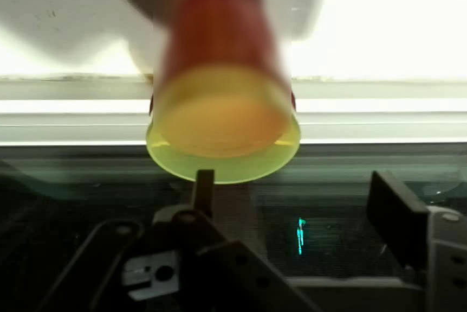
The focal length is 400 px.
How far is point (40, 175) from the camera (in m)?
0.32
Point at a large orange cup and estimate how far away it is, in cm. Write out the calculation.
Position in the image: (222, 128)
Endpoints: (163, 73), (292, 95)
Apparent size = sqrt((292 - 163)**2 + (95 - 73)**2) = 131 px
Actual size ~ 6.4 cm
Depth = focal length * actual size / apparent size = 400 * 6.4 / 131 = 19.5 cm
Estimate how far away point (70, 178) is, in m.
0.32
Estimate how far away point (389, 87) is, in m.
0.30
